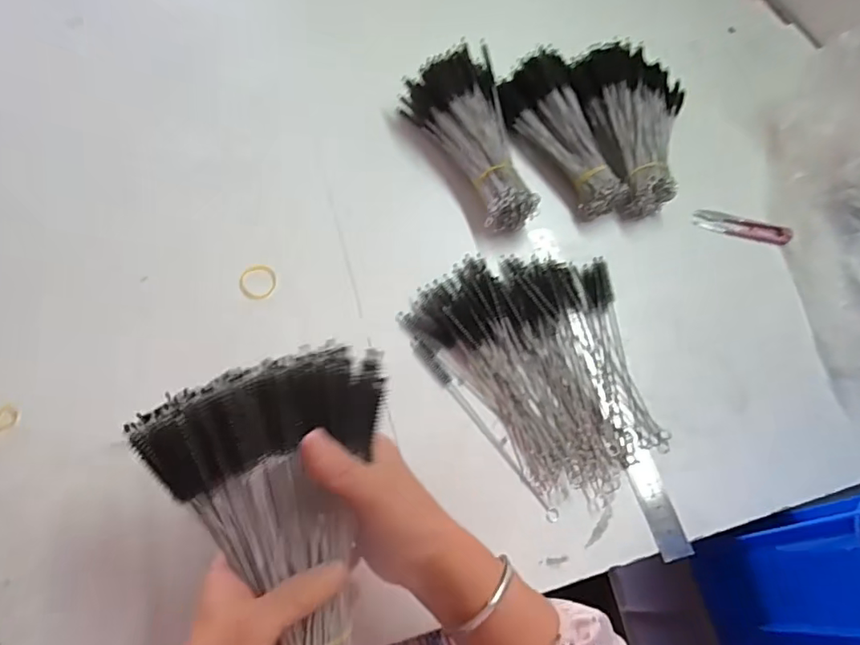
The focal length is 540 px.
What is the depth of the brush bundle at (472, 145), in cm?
57.3
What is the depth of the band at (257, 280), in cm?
52.7
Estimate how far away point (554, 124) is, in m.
0.580
